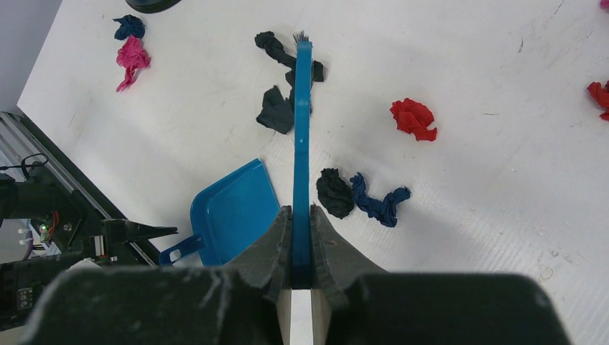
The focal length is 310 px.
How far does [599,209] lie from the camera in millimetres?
248

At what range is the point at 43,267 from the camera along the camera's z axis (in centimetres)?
27.8

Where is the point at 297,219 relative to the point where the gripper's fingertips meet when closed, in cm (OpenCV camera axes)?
(0.0, 0.0, -3.1)

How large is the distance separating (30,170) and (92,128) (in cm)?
18.1

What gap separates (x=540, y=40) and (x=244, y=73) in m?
0.327

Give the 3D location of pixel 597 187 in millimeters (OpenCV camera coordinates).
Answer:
(243, 13, 251)

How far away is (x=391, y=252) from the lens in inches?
12.24

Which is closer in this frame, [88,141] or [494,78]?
[494,78]

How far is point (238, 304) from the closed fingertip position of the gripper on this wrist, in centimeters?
11.7

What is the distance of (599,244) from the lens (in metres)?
0.246

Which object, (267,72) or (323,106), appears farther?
(267,72)

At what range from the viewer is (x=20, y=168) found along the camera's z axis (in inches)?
23.76

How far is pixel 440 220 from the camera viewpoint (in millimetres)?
296

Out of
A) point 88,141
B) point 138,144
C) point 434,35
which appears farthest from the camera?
point 88,141

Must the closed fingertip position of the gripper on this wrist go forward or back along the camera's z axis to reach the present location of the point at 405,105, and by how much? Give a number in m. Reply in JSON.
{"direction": "forward", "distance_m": 0.149}

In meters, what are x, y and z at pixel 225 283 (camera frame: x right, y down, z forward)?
(-0.008, 0.012, 0.033)

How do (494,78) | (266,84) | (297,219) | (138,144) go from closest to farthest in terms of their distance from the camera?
(297,219) → (494,78) → (266,84) → (138,144)

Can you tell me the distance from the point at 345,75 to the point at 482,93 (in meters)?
0.143

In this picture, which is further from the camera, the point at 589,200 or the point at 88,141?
the point at 88,141

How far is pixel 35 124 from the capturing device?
624 millimetres

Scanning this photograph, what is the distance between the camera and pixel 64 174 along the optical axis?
1.848ft

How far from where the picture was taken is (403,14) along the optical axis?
1.109 ft

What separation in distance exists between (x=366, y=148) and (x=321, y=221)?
23.3 centimetres

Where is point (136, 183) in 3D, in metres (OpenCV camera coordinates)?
(-0.256, 0.019, 0.478)

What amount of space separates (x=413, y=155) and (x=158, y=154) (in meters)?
0.364

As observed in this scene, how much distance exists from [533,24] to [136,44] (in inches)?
21.18

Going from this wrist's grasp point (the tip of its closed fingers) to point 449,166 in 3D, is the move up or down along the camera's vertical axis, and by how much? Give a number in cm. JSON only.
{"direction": "up", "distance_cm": 2.3}
